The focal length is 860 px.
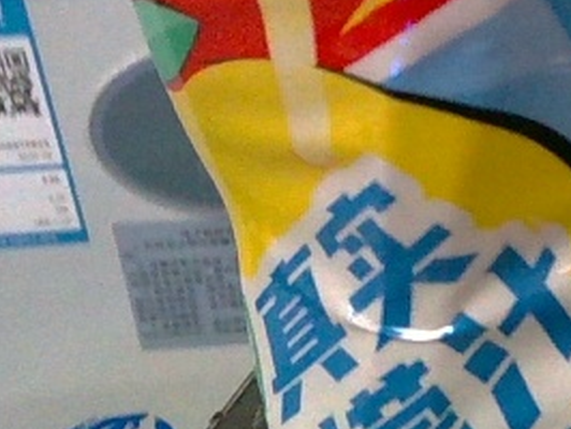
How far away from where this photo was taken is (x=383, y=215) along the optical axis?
6.2cm

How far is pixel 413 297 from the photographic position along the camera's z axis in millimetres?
63

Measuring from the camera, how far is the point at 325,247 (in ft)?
0.214

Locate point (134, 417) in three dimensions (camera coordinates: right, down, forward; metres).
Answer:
(-0.070, 0.096, 0.436)

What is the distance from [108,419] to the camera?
0.438 metres

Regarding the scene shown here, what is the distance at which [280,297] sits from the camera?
0.069 meters

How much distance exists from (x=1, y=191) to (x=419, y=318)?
0.985 feet

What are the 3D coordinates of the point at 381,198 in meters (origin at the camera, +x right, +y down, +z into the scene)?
(0.007, -0.001, 0.062)

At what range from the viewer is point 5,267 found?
36.7cm

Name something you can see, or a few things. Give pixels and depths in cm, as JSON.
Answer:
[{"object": "drink", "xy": [451, 140], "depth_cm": 5.9}]

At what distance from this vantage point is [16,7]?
0.968 ft

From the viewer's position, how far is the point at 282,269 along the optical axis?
0.068 meters

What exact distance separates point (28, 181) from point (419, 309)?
29.4 centimetres

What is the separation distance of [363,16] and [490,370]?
1.07 inches
